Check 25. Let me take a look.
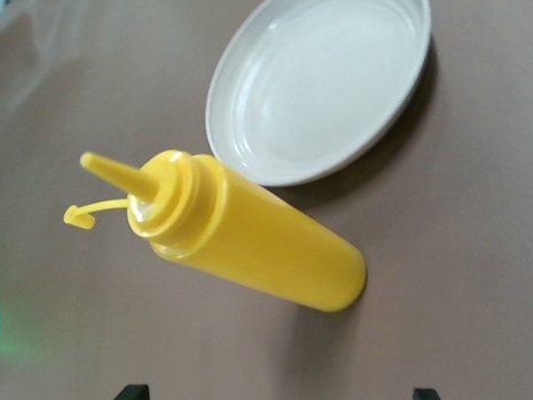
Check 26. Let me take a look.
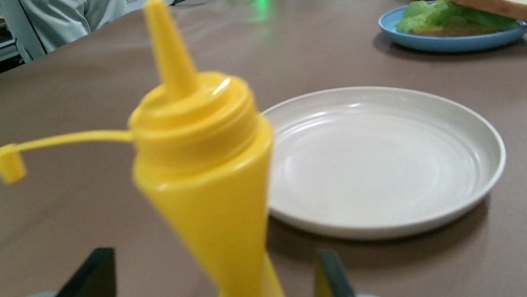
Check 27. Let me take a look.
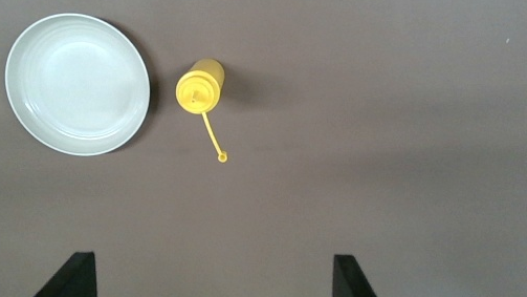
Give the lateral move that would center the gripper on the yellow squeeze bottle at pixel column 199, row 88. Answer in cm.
3.4 to the left

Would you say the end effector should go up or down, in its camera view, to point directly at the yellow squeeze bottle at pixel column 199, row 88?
up

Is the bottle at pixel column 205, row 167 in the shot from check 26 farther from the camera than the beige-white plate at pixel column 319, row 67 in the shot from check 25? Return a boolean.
False

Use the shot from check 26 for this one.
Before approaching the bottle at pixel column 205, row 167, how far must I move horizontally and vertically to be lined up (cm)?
0.2 to the left / 4.8 up

